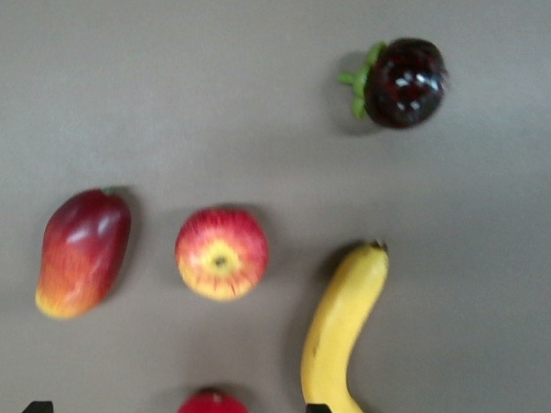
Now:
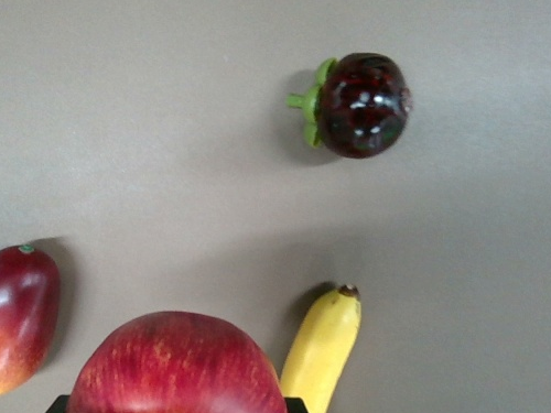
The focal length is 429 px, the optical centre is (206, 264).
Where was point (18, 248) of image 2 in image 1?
[99, 190]
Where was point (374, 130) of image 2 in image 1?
[414, 105]
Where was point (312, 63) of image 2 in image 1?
[363, 45]
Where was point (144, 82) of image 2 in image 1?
[216, 53]
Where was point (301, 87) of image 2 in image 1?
[352, 66]
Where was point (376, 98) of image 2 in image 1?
[418, 77]
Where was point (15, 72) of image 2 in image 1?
[105, 38]
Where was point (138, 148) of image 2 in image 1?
[205, 111]
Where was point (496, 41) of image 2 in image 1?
[527, 34]
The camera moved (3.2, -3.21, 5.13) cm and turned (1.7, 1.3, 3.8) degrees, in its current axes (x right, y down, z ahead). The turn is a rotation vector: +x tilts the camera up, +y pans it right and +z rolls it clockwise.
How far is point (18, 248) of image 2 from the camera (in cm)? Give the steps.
Same point in image 1: (99, 190)
Lens distortion: small
Without the rotation = (99, 190) rotated by (-1.7, -1.3, -3.8) degrees = (85, 210)
Parallax in x = 85 − 18 = 67 px
Pixels from centre = 85 − 206 = -121 px
Depth = (focal length × move right − pixels from centre × move ahead) ÷ parallax = (429 × 3.2 − (-121) × 5.13) ÷ 67 = (1372.8 − (-620.73)) ÷ 67 = 1993.53 ÷ 67 = 29.8 cm
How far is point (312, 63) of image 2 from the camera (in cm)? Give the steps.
Same point in image 1: (363, 45)
Lens distortion: small
Without the rotation = (363, 45) rotated by (-1.7, -1.3, -3.8) degrees = (336, 53)
Parallax in x = 336 − 312 = 24 px
Pixels from centre = 336 − 206 = 130 px
Depth = (focal length × move right − pixels from centre × move ahead) ÷ parallax = (429 × 3.2 − 130 × 5.13) ÷ 24 = (1372.8 − 666.9) ÷ 24 = 705.9 ÷ 24 = 29.4 cm
